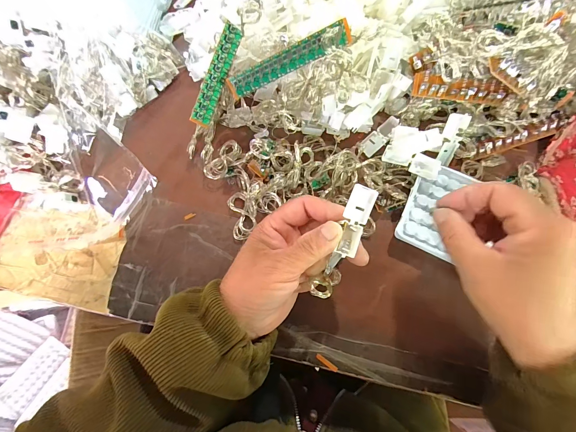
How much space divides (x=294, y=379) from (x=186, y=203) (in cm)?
24.1

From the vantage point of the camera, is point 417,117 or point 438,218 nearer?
point 438,218

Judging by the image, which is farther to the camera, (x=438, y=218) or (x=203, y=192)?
(x=203, y=192)

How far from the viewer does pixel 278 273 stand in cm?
19.5

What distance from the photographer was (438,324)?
27.0cm

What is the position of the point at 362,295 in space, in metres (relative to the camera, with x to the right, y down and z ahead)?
(0.073, 0.078, 0.270)

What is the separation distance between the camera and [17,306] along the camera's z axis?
59.5 cm

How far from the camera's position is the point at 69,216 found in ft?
0.96

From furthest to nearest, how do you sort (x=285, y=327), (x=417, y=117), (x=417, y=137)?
(x=417, y=117) > (x=417, y=137) > (x=285, y=327)

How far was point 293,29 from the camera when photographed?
12.16 inches

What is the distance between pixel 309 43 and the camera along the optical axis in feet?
0.85

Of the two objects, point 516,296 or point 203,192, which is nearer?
point 516,296

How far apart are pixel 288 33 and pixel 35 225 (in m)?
0.34

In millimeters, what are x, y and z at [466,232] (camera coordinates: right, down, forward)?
(129, 12, 200)

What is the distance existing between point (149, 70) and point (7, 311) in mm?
630

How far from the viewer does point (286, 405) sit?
292 millimetres

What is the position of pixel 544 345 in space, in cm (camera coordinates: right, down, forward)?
(15.5, 7.8, 16.7)

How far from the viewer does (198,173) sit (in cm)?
30.8

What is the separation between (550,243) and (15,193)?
466 millimetres

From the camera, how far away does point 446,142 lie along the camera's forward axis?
0.950 ft

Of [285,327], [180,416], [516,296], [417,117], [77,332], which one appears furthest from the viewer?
[77,332]

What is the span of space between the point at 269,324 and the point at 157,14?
39.2cm

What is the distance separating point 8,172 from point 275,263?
297mm
